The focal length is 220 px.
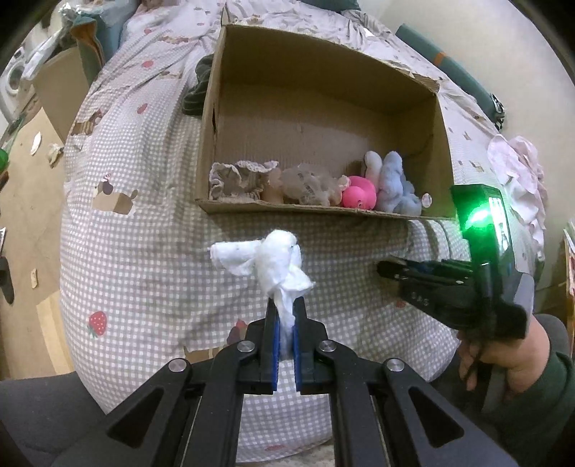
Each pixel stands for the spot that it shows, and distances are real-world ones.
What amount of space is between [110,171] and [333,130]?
11.64 inches

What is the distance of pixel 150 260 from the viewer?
183 millimetres

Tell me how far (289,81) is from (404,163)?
207mm

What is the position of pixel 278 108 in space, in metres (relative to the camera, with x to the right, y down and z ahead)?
(-0.008, -0.174, 0.246)

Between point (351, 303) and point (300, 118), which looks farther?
point (300, 118)

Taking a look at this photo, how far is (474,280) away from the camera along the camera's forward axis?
0.346 feet

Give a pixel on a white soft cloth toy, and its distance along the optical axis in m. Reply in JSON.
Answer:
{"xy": [273, 262], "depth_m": 0.102}

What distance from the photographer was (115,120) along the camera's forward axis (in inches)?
8.76

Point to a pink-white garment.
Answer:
[521,172]

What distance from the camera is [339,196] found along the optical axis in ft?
0.784

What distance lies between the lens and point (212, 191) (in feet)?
0.636

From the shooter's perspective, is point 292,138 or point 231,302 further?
point 292,138

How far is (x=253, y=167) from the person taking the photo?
0.190 m

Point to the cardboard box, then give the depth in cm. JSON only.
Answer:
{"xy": [323, 132], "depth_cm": 26.2}

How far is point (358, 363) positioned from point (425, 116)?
32.6 centimetres

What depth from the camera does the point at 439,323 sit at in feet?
0.784

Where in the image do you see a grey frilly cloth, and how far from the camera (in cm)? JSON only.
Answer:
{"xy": [237, 180], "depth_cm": 19.7}

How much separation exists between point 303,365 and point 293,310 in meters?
0.032

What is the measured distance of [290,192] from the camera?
0.234 m

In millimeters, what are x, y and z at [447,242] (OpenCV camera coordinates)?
(253, -3, 277)

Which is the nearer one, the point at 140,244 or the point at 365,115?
the point at 140,244

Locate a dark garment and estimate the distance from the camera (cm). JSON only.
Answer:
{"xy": [198, 90], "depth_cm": 22.9}
